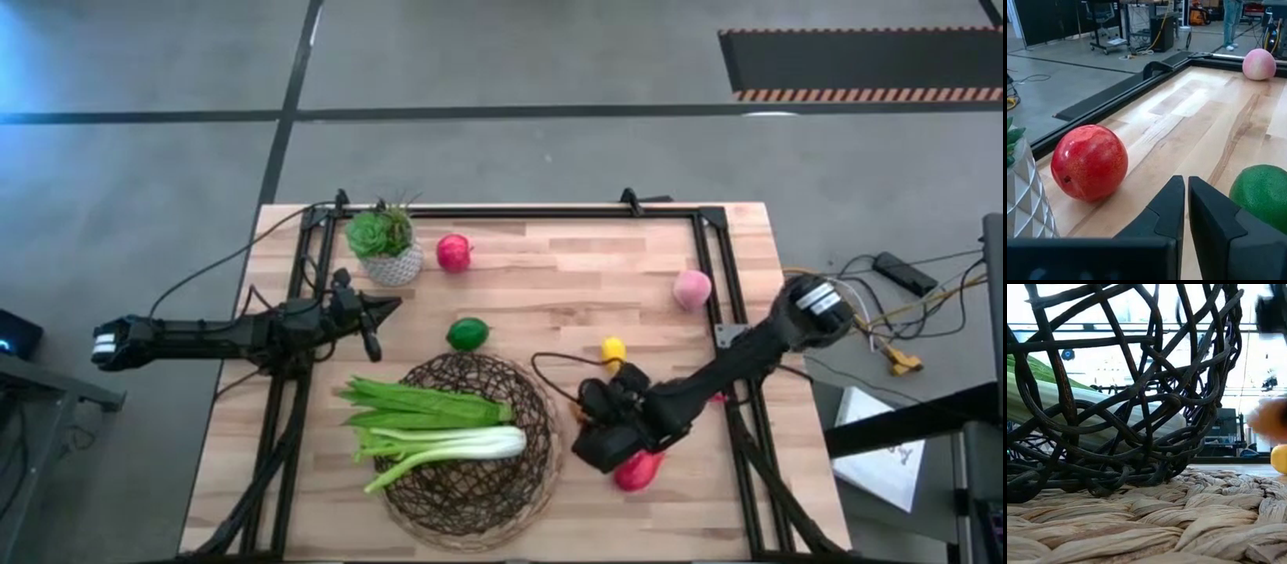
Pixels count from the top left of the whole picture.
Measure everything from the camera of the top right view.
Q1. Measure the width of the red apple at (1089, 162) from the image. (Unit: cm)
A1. 7.7 cm

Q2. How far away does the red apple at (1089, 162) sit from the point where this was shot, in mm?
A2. 250 mm

